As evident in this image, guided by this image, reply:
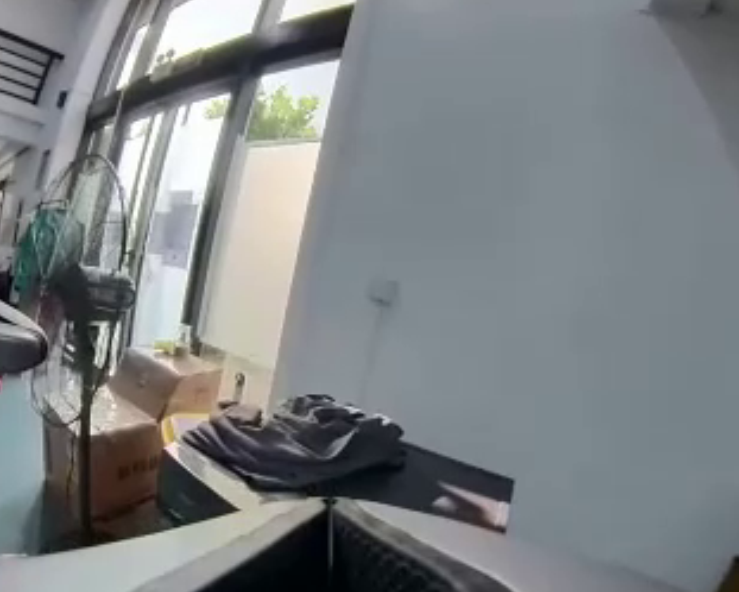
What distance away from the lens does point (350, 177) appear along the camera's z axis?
49.74 inches

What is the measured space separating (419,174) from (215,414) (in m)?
0.942

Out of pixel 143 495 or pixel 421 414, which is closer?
pixel 421 414

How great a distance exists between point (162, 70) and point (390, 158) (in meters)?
2.275

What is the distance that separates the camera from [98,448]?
1086mm

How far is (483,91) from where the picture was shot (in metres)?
1.090

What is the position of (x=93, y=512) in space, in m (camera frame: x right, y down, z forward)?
(-1.118, 0.876, 1.073)

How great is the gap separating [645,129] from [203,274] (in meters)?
2.127

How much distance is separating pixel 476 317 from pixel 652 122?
0.793 meters

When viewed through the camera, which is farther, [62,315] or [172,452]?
[62,315]

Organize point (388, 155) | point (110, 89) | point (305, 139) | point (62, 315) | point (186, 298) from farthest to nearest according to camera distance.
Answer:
point (110, 89), point (186, 298), point (305, 139), point (388, 155), point (62, 315)

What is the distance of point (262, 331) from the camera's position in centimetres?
177.6

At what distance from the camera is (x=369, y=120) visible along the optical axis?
125.1 cm

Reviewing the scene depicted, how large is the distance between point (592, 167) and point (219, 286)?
5.990ft

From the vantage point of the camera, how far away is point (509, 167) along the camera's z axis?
1.041 m

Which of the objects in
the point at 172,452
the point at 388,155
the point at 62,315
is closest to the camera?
the point at 172,452

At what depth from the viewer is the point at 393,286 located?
46.05 inches

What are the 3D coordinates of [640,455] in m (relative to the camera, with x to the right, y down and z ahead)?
(0.749, 0.420, 0.808)

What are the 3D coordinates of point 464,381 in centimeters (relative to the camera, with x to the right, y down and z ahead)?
(28.7, 25.4, 104.4)

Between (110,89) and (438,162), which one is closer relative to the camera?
(438,162)

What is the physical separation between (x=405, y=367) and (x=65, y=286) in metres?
1.037

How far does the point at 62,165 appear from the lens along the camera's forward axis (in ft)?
9.048

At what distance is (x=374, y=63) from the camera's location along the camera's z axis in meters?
1.265
